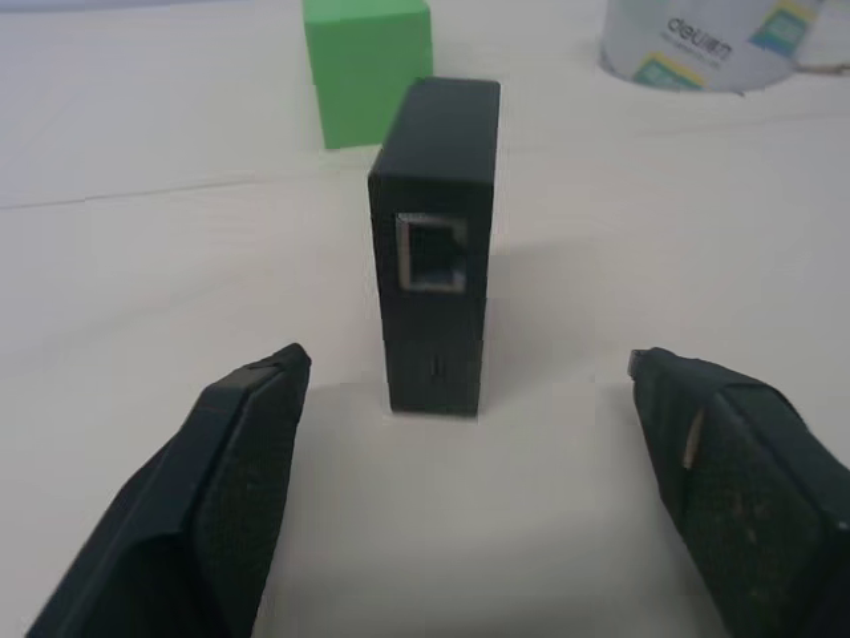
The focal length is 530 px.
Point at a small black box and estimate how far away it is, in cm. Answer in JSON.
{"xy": [432, 176], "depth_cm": 8.0}
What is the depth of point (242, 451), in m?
0.068
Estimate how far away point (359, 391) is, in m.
0.117
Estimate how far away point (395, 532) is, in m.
0.093
